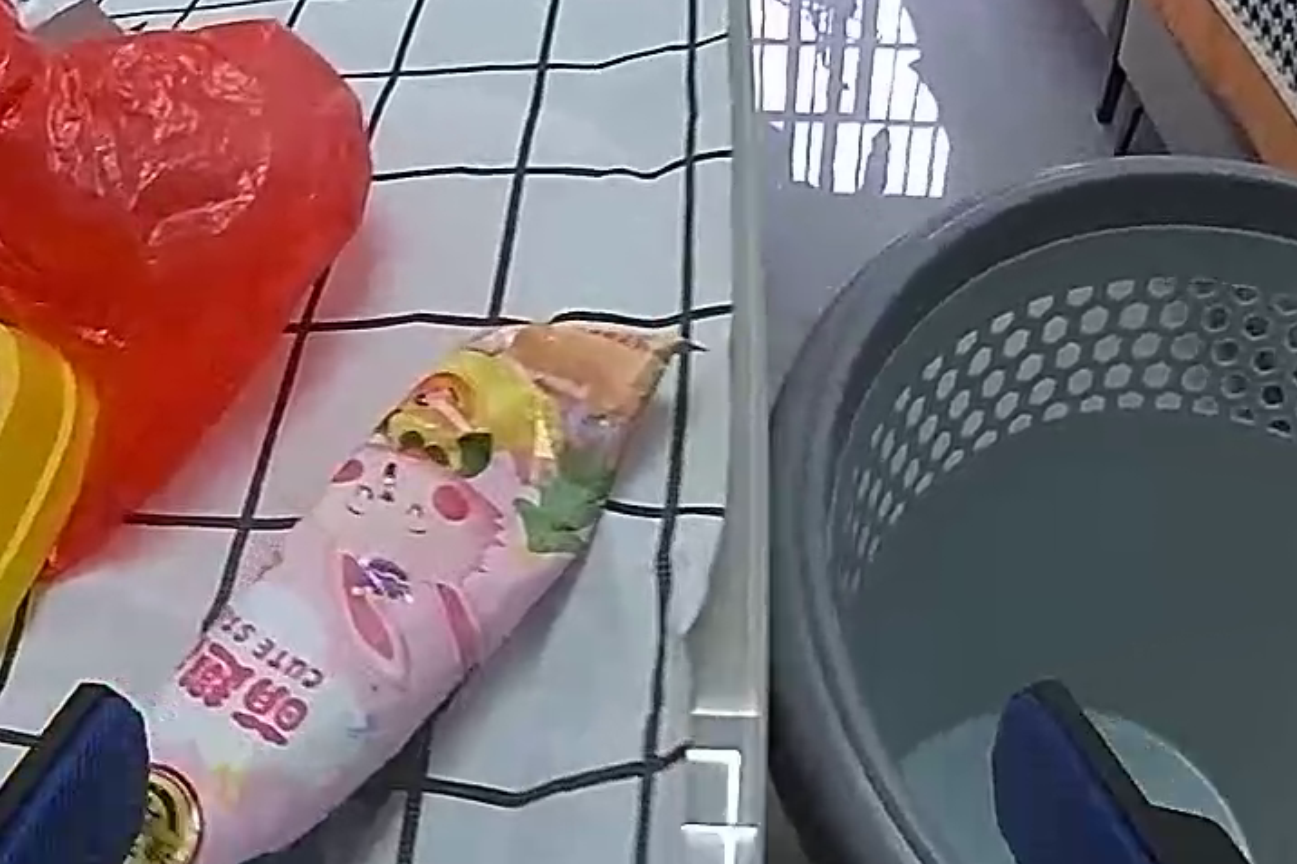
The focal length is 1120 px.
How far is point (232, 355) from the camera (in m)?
0.190
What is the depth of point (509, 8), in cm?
29.6
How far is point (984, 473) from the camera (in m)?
0.333
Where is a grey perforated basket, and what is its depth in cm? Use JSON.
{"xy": [1292, 346], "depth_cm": 29.4}
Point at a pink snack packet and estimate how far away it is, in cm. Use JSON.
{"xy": [386, 618], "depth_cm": 14.7}
